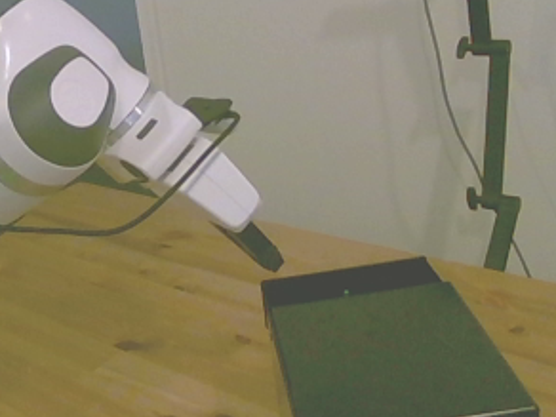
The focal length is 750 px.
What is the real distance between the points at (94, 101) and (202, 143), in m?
0.097
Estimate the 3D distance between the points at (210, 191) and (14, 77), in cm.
17.7
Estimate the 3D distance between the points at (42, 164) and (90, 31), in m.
0.140
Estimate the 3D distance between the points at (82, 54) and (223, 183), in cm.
15.2
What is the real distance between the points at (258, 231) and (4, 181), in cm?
25.8
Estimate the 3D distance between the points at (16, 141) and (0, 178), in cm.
3.9
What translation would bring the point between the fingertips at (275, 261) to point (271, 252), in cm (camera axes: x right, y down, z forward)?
-0.5, -1.2, -1.3
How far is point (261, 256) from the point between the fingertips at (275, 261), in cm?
2.4
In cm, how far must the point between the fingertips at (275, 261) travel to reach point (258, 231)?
4.5
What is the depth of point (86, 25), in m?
0.632
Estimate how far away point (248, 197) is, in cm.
60.8
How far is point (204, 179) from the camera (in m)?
0.599
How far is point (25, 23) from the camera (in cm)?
59.7
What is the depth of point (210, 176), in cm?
60.0
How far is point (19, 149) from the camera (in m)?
0.534
